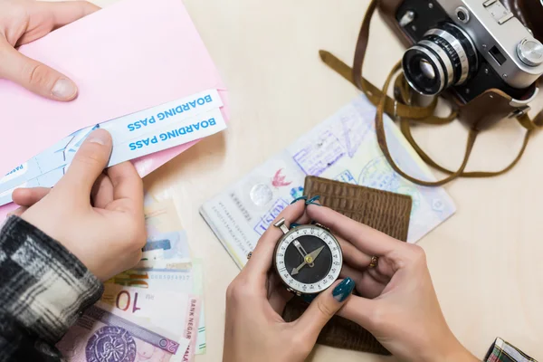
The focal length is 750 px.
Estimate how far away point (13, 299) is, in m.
0.431
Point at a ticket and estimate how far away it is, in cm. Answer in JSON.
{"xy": [161, 116], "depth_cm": 51.5}
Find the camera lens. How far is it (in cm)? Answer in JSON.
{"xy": [440, 60], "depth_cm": 52.6}
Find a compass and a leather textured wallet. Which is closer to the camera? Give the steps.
Compass: pixel (307, 258), depth ≈ 46.5 cm
Leather textured wallet: pixel (372, 216), depth ≈ 54.0 cm
Depths: 46.5 < 54.0
Closer to the camera: compass
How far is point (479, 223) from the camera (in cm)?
55.7
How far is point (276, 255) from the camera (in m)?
0.464
